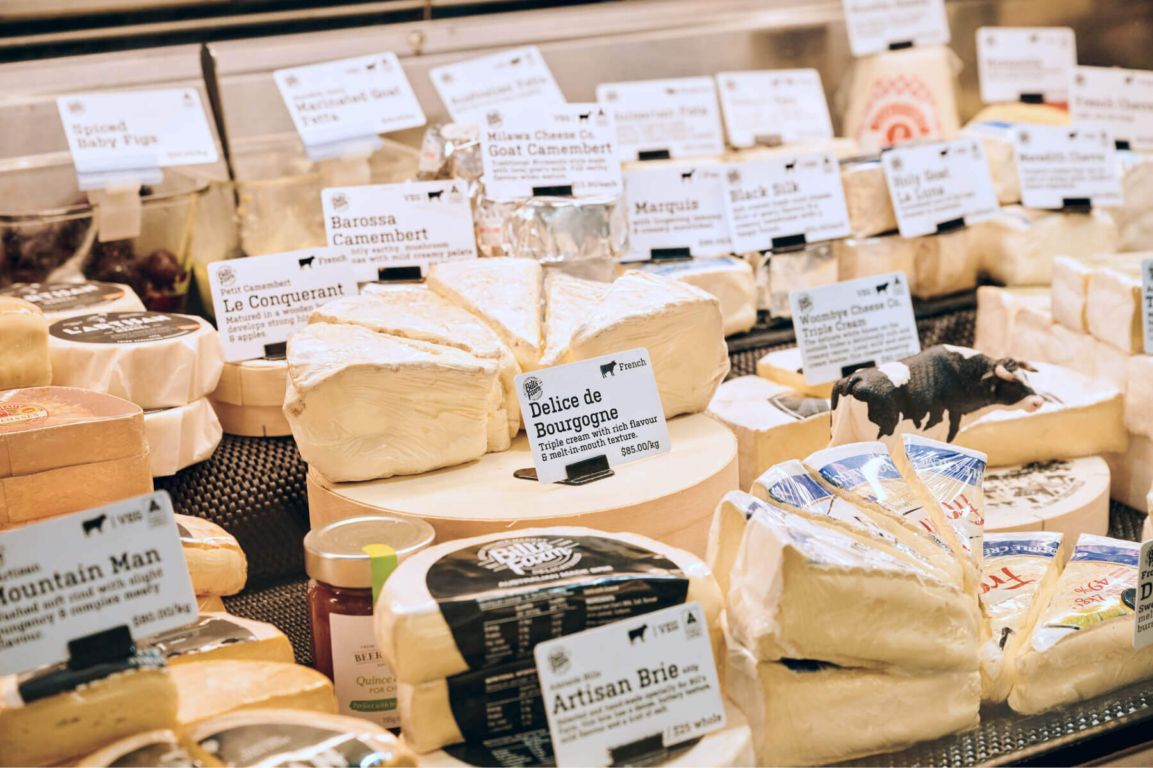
Calculate the distance from the small white card located at (629, 686) to the cheese wedge in plastic wrap located at (842, 600). Give it in cm. Return JSON.
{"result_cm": 11.3}
In this image, is the small white card located at (629, 686) narrower than 12 cm? Return JSON.
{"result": true}
I'm curious how long the semi-soft cheese block located at (524, 576) is. Give it in cm. Return JSON.
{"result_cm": 15.9}
How far does the camera sit from the cheese wedge in plastic wrap located at (842, 600) in cm? Return JSON.
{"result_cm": 78.7}
